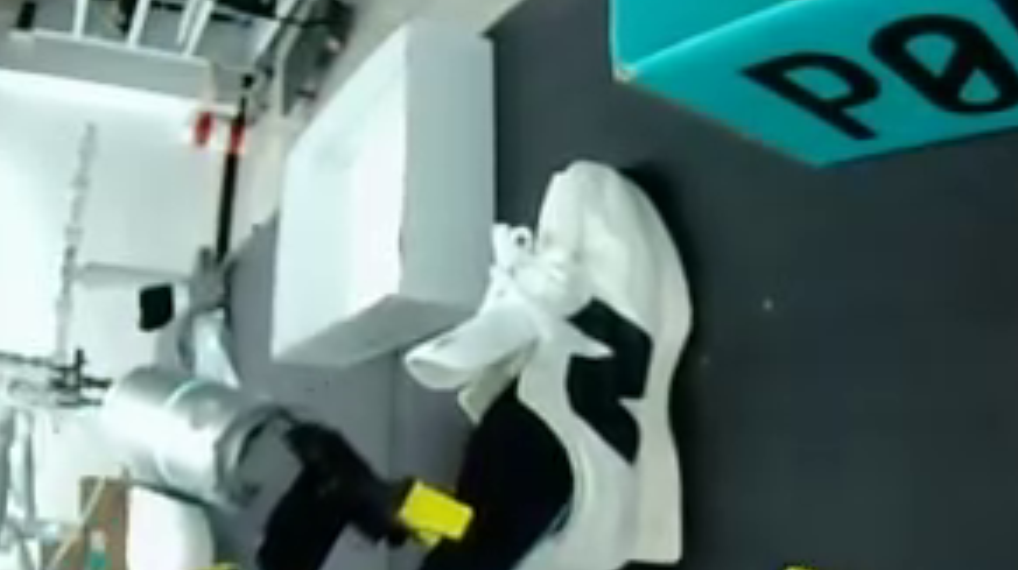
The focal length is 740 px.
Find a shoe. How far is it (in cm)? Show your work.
Location: (575, 333)
Edge pixels: (502, 229), (674, 562)
Apparent size = sqrt((674 - 502)^2 + (562 - 229)^2) = 375 px
Real size ≈ 25.3 cm
Distance from the camera = focal length * real size / apparent size = 740 * 25.3 / 375 = 49.9 cm
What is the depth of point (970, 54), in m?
0.241
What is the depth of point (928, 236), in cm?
34.2
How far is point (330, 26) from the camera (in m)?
3.503
